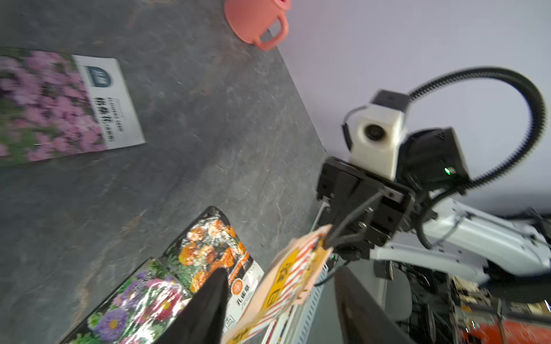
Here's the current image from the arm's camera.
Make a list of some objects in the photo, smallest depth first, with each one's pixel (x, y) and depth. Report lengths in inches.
- flower seed packet: [146, 303]; 9.8 in
- flower seed packet: [210, 243]; 12.6 in
- pink mug: [248, 19]; 16.4 in

